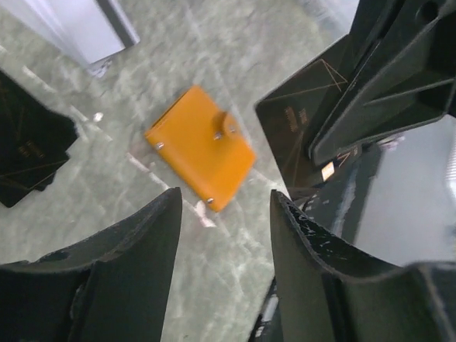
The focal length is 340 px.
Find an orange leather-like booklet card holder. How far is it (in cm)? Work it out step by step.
Location: (195, 138)
Edges: (169, 109), (241, 182)
Size in pixels = √((241 − 169)² + (182 − 109)²) = 103 px
Real size ≈ 10.3 cm
Distance from the camera = focal length × real size / size in pixels = 340 × 10.3 / 103 = 34.0 cm
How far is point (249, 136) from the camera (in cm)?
38.4
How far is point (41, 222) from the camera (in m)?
0.24
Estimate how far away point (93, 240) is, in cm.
8.7
